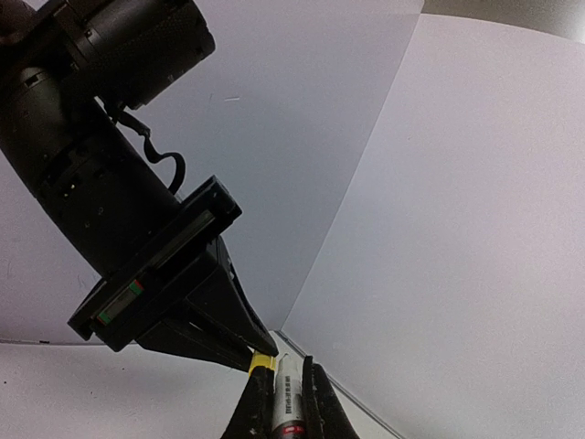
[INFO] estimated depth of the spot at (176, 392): 438 millimetres
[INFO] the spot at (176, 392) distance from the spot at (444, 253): 553 millimetres
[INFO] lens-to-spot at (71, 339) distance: 426 millimetres
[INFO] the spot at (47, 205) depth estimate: 115 millimetres
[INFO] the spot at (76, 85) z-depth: 107 millimetres
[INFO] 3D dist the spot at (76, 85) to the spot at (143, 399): 451 millimetres
